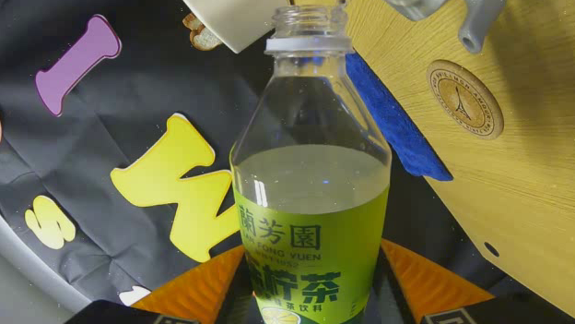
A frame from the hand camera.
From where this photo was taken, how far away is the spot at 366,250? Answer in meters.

About 0.099 m

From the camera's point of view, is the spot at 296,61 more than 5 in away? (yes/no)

No

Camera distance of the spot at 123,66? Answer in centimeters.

About 57.5 cm

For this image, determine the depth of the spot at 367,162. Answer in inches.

About 3.5 in

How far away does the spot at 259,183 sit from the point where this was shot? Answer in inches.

About 3.5 in

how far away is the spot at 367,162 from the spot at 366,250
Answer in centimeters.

About 3.8 cm

